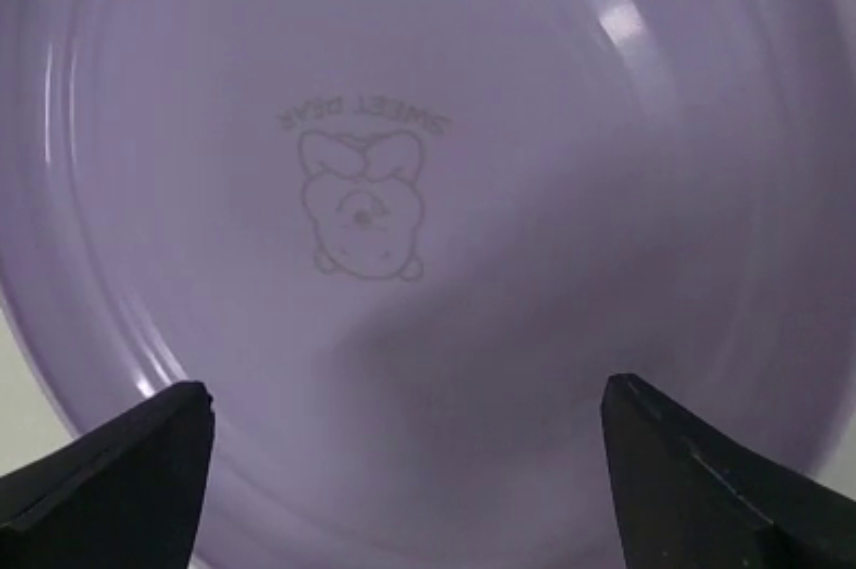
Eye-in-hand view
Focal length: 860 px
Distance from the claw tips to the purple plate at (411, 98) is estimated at 6.0 cm.
